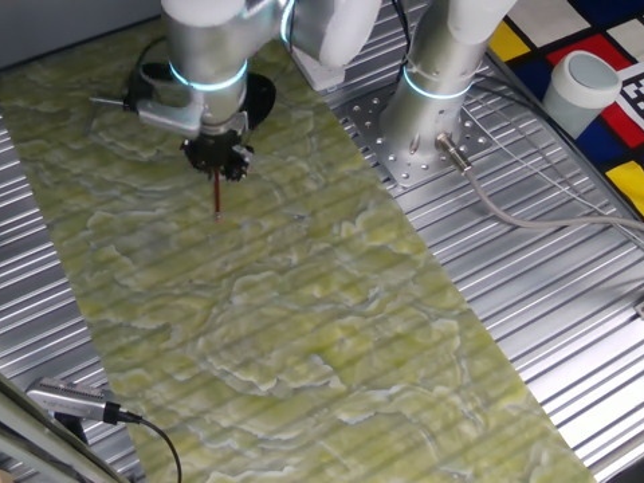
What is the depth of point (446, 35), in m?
0.962
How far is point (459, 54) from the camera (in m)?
0.987
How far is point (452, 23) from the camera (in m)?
0.932
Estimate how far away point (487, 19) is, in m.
0.923
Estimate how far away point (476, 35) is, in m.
0.953
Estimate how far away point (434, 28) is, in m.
0.973
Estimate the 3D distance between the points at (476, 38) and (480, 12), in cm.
6.1
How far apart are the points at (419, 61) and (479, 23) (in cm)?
13.2
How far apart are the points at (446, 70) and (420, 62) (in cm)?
4.6
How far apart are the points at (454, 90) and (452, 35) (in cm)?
13.0
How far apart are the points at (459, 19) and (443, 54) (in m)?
0.084
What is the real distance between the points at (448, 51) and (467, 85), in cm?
11.4
